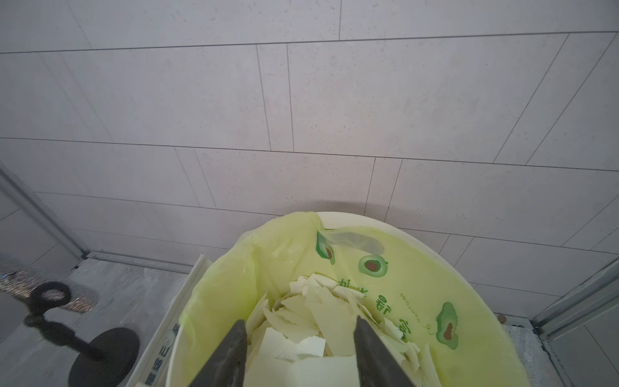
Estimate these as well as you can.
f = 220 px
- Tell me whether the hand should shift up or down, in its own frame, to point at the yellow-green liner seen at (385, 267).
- down
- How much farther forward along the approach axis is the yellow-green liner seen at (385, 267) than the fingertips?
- about 0.154 m
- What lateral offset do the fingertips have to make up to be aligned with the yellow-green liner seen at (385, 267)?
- right: 0.108 m
